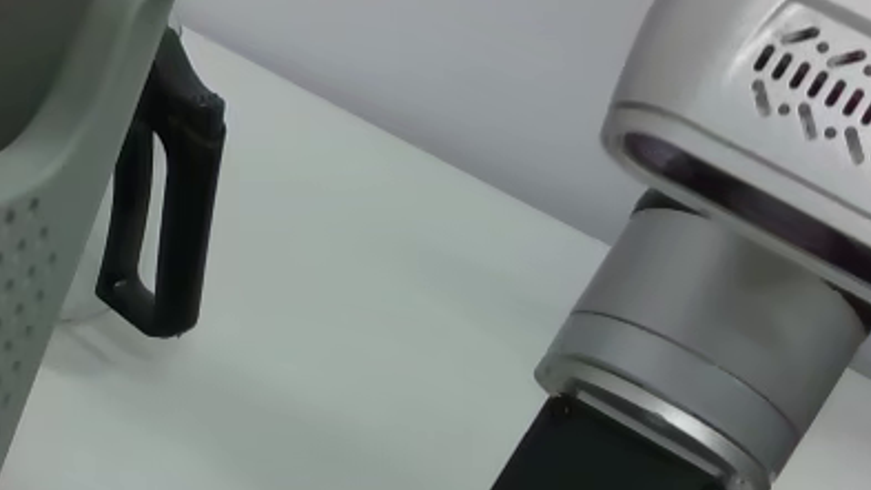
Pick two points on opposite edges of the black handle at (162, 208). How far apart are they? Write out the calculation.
Physical span ~ 10.1 cm
Endpoints: (142, 330), (188, 57)
Span in pixels = sqrt((188 - 142)**2 + (330 - 57)**2) = 277 px
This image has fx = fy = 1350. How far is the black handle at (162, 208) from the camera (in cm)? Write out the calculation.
Depth = focal length * physical span / span in pixels = 1350 * 10.1 / 277 = 49.2 cm
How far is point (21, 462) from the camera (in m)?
0.446
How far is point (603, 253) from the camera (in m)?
0.833
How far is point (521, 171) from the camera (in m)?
0.889
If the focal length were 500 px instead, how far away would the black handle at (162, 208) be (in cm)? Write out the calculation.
Depth = focal length * physical span / span in pixels = 500 * 10.1 / 277 = 18.2 cm
